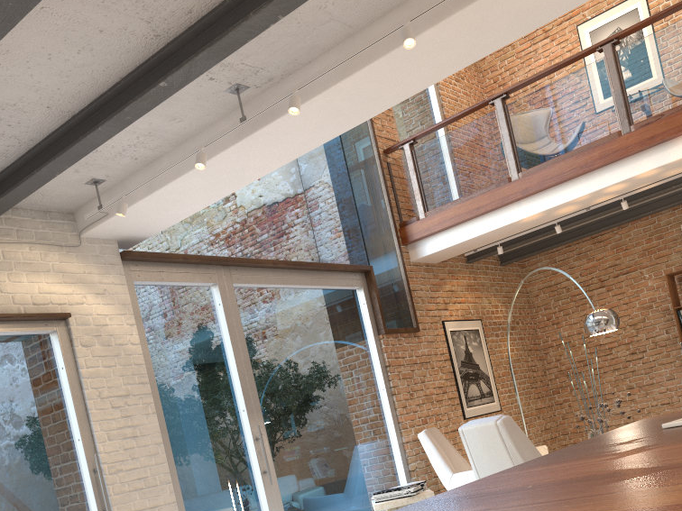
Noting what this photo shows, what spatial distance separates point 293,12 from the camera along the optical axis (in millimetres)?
3996

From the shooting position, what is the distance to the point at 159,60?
410 cm

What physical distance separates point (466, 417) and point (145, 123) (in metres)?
5.51

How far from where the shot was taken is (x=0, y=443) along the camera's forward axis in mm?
4898

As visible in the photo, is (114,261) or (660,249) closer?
(114,261)

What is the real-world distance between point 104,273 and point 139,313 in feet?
1.25

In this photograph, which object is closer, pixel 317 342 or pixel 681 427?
pixel 681 427

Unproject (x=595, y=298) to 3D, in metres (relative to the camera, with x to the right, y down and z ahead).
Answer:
(3.43, 0.56, 10.60)

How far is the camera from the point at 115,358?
18.5 ft

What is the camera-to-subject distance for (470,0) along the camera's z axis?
3.90 m

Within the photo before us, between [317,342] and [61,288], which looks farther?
[317,342]

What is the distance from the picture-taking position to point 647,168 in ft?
24.5

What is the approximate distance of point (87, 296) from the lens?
5661 millimetres

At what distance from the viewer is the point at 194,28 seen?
3.91 m

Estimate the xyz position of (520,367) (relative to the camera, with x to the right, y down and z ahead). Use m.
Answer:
(2.41, 1.46, 10.39)

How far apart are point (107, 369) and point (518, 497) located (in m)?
4.88

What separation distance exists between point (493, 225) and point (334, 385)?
2437mm

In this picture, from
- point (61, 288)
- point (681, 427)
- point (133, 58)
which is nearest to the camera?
point (681, 427)

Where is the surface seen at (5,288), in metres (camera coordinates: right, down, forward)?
(-2.14, 0.22, 5.22)

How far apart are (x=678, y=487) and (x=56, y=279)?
17.1 feet

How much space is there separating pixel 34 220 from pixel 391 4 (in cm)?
288

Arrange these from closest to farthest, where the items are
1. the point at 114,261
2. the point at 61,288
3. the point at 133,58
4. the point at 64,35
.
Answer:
the point at 64,35, the point at 133,58, the point at 61,288, the point at 114,261

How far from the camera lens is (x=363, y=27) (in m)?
4.27
